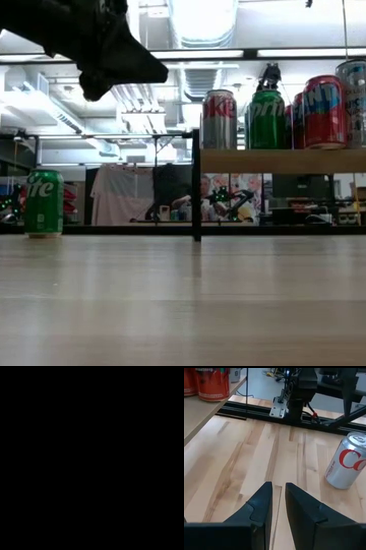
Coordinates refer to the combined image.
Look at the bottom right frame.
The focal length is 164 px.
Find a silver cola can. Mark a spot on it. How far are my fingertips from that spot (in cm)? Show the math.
Where the fingertips would meet: pixel (279, 489), depth ≈ 11.0 cm
Silver cola can: pixel (350, 461), depth ≈ 33.0 cm
Forward = object depth − fingertip depth = 33.0 − 11.0 = 22.0 cm
Right of the fingertips ≈ 16.3 cm
Down from the fingertips ≈ -1.7 cm
Total distance = √(forward² + right² + down²) = √(22.0² + 16.3² + (-1.7)²) = 27.4 cm
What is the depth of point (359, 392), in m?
0.744
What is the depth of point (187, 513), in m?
0.303
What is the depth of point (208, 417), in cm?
29.7
